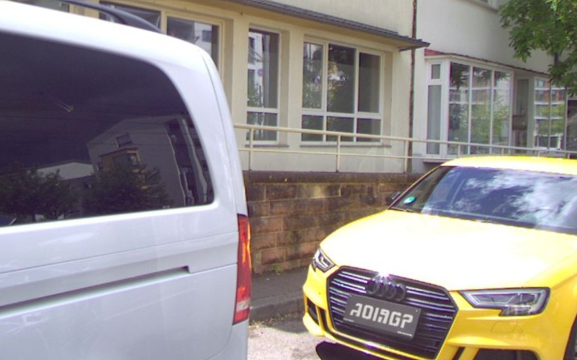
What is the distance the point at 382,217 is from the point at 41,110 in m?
3.71

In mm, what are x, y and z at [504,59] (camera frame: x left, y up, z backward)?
(-5928, 3306, -20238)

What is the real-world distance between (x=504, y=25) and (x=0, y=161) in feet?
66.2

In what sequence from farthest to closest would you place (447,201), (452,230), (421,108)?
(421,108) → (447,201) → (452,230)

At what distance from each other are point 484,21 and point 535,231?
1545cm

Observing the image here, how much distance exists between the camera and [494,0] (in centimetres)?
1993

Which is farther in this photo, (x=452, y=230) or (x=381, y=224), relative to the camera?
(x=381, y=224)

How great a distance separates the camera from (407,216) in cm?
512

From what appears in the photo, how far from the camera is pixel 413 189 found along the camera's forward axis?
5.87 meters

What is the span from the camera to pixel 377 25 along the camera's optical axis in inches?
516

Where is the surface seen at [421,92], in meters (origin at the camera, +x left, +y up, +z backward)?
(-3.02, 2.00, -16.49)

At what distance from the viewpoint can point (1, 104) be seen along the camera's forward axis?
5.32 feet

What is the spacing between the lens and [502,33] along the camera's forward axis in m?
20.1

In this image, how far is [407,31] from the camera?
600 inches

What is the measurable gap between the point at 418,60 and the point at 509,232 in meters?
11.9

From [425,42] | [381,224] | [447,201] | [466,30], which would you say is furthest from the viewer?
[466,30]

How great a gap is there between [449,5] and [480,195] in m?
11.7

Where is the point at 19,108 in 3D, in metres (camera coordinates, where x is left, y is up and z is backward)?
(0.71, 0.18, -1.66)

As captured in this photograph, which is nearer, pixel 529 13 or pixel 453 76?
pixel 529 13

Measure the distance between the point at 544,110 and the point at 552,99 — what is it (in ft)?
3.50

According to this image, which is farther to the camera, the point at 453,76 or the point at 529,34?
the point at 453,76

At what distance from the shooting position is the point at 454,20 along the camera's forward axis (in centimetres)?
1755

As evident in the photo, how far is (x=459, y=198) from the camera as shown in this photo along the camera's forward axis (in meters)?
6.60
